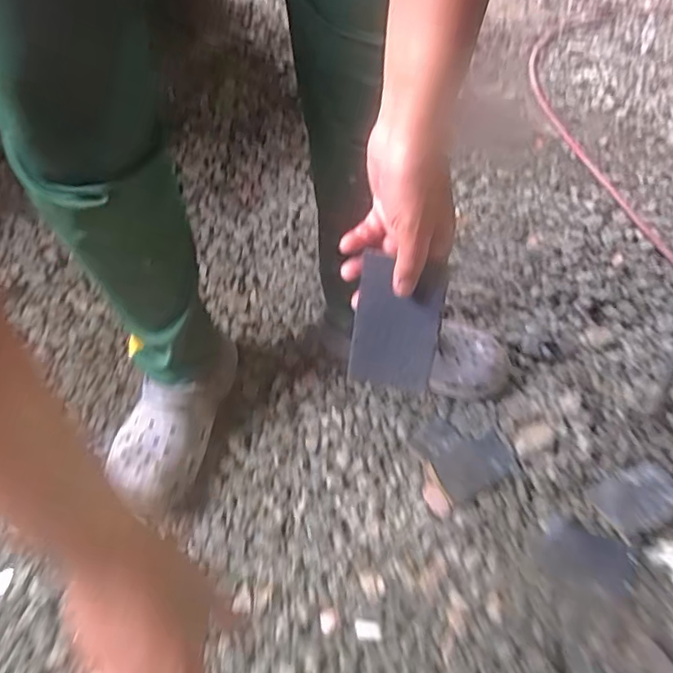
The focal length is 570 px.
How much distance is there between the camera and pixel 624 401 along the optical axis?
0.83 metres

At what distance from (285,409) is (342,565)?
23.6cm

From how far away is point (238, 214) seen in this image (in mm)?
1088

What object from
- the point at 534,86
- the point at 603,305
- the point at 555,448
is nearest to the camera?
the point at 555,448

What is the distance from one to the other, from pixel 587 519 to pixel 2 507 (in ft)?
2.26

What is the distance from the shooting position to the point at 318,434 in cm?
81.7

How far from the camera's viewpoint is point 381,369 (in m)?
0.49

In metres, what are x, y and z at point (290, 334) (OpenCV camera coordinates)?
(-0.075, -0.003, 0.927)

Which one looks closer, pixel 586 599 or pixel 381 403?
pixel 586 599

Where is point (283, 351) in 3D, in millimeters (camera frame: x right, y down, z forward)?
(-85, 24, 906)

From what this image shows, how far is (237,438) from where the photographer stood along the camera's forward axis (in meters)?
0.81

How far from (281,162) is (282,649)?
2.912 feet

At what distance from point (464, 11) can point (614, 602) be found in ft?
2.17

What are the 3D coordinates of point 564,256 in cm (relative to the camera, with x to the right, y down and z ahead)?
(40.4, -14.1, 101.2)

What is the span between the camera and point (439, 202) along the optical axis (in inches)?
16.41

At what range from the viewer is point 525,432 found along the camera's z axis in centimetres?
80.9

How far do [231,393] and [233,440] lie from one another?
0.249 ft

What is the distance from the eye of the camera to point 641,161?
1166 millimetres

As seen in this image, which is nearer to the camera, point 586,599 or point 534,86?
point 586,599

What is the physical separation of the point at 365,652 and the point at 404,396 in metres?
0.35

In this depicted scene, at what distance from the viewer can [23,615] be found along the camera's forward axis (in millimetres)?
673

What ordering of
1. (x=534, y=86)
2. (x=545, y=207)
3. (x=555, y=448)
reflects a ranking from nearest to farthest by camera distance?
(x=555, y=448)
(x=545, y=207)
(x=534, y=86)

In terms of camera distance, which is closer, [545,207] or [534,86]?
[545,207]
